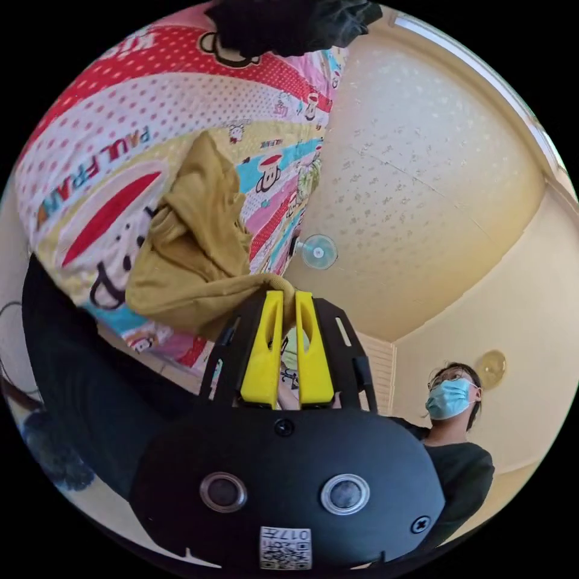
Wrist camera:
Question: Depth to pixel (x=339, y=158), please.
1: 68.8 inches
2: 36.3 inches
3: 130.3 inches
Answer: 2: 36.3 inches

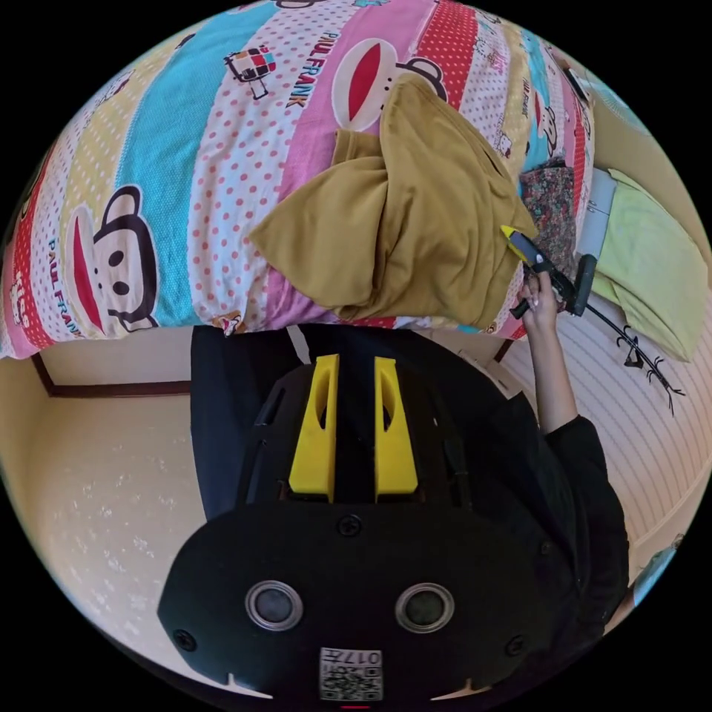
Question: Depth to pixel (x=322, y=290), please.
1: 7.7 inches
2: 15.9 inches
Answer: 1: 7.7 inches

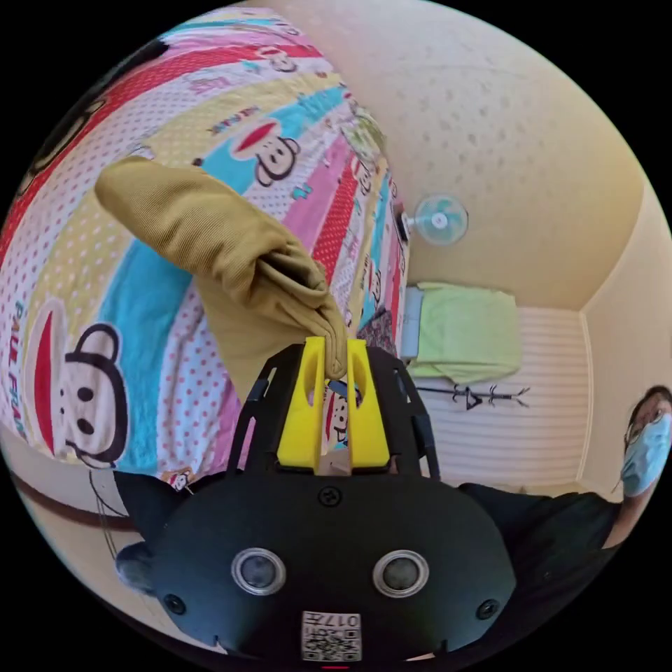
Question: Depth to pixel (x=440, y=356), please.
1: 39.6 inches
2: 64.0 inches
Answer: 2: 64.0 inches

